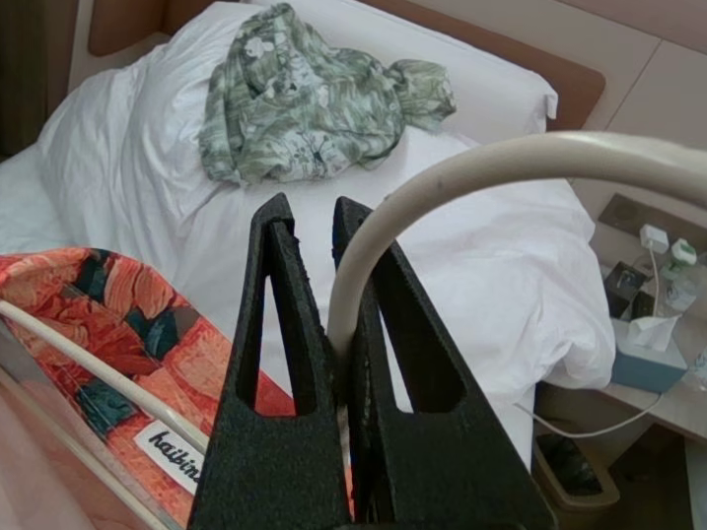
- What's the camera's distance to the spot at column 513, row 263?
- 110.2 centimeters
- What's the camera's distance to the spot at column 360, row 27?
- 137.0 centimeters
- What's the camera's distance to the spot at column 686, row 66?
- 148.9 centimeters
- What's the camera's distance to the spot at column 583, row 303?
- 120.6 centimeters
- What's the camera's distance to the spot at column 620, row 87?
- 152.7 centimeters
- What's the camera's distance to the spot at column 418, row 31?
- 140.4 centimeters
